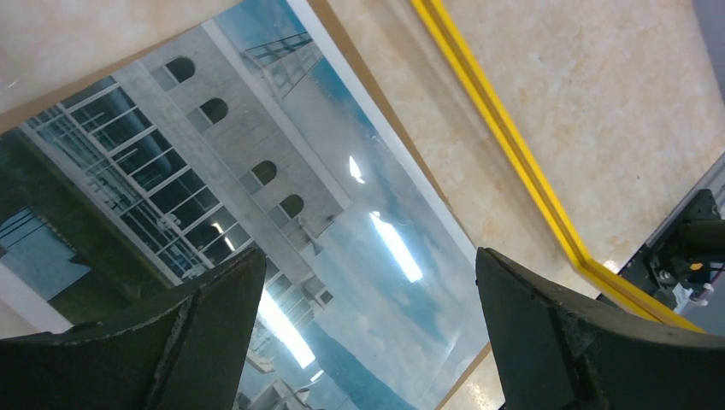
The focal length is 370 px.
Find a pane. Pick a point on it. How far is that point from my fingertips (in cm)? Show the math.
Where the fingertips would meet: pixel (368, 253), depth ≈ 14.9 cm
Pane: pixel (147, 149), depth ≈ 26.3 cm
Ahead = object depth - fingertip depth = 26.3 - 14.9 = 11.4 cm
Right of the fingertips ≈ -15.9 cm
Down from the fingertips ≈ -5.9 cm
Straight-line distance = √(ahead² + right² + down²) = √(11.4² + (-15.9)² + (-5.9)²) = 20.4 cm
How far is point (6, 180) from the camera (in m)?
0.23
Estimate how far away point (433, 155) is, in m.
0.37
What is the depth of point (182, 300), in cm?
8.7
